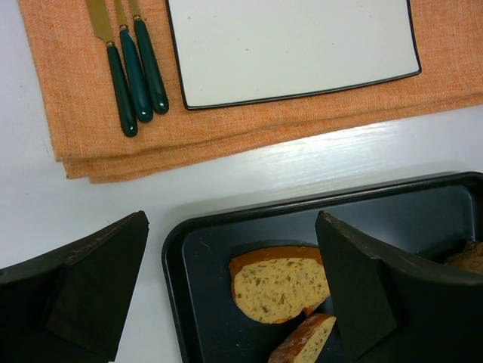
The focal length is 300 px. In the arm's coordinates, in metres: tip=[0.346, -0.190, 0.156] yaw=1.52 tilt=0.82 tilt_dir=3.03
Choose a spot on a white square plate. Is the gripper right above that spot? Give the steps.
White square plate: at (247, 51)
Where the gripper would land: (228, 192)
Gap right in the image ≈ 0.018 m
Gap up in the image ≈ 0.130 m
Image right, in the arm's axes = (cos(yaw), sin(yaw)) = (cos(1.52), sin(1.52)) = (0.051, 0.999)
Image up, in the arm's axes = (-sin(yaw), cos(yaw)) = (-0.999, 0.051)
Move = gap right × image right + gap up × image up = 0.018 × (0.051, 0.999) + 0.130 × (-0.999, 0.051) = (-0.129, 0.025) m
Goal = tip + move = (0.346, -0.190) + (-0.129, 0.025) = (0.217, -0.165) m
Distance to move = √((-0.129)² + 0.025²) = 0.131 m
Lined up (within 0.02 m)? 0.131 ≥ 0.02, so no
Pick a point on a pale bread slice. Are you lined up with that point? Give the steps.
Pale bread slice: at (279, 283)
Where the gripper would land: (228, 192)
Gap right in the image ≈ 0.049 m
Gap up in the image ≈ -0.088 m
Image right, in the arm's axes = (cos(yaw), sin(yaw)) = (cos(1.52), sin(1.52)) = (0.051, 0.999)
Image up, in the arm's axes = (-sin(yaw), cos(yaw)) = (-0.999, 0.051)
Move = gap right × image right + gap up × image up = 0.049 × (0.051, 0.999) + (-0.088) × (-0.999, 0.051) = (0.090, 0.044) m
Goal = tip + move = (0.346, -0.190) + (0.090, 0.044) = (0.436, -0.146) m
Distance to move = √(0.090² + 0.044²) = 0.100 m
Lined up (within 0.02 m)? 0.100 ≥ 0.02, so no
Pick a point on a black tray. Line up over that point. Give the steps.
Black tray: at (425, 217)
Where the gripper would land: (228, 192)
Gap right in the image ≈ 0.208 m
Gap up in the image ≈ -0.029 m
Image right, in the arm's axes = (cos(yaw), sin(yaw)) = (cos(1.52), sin(1.52)) = (0.051, 0.999)
Image up, in the arm's axes = (-sin(yaw), cos(yaw)) = (-0.999, 0.051)
Move = gap right × image right + gap up × image up = 0.208 × (0.051, 0.999) + (-0.029) × (-0.999, 0.051) = (0.040, 0.206) m
Goal = tip + move = (0.346, -0.190) + (0.040, 0.206) = (0.386, 0.016) m
Distance to move = √(0.040² + 0.206²) = 0.210 m
Lined up to begin with (within 0.02 m)? 0.210 ≥ 0.02, so no
